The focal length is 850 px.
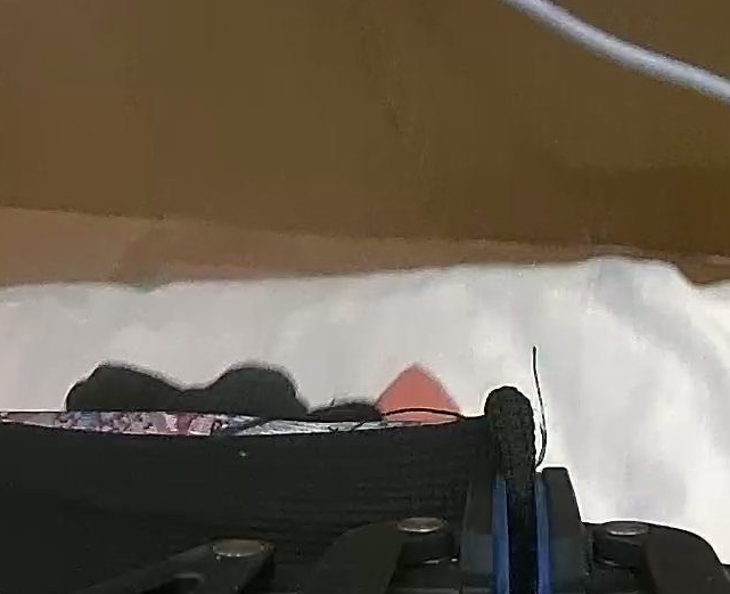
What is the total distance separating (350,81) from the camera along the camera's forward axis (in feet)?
1.332

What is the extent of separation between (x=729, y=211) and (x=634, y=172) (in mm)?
45

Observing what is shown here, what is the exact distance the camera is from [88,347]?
447mm

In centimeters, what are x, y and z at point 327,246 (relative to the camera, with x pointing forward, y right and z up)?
(47.7, -2.1, 2.8)

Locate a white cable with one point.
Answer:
[590, 39]

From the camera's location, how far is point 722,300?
0.306 metres

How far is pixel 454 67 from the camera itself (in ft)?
1.199

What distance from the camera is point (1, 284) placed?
575 mm

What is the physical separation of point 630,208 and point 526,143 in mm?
56

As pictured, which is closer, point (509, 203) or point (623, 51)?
point (623, 51)

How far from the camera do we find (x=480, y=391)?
1.094 feet

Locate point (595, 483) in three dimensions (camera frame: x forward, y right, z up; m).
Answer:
(0.281, 0.078, -0.065)

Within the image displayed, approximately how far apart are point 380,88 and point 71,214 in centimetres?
32.3

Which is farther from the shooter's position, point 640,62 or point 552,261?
point 552,261

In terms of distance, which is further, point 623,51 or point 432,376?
point 432,376

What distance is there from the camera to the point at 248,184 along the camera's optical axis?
1.633 ft

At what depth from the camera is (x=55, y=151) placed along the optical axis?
59.1 cm

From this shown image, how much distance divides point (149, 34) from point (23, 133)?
7.71 inches
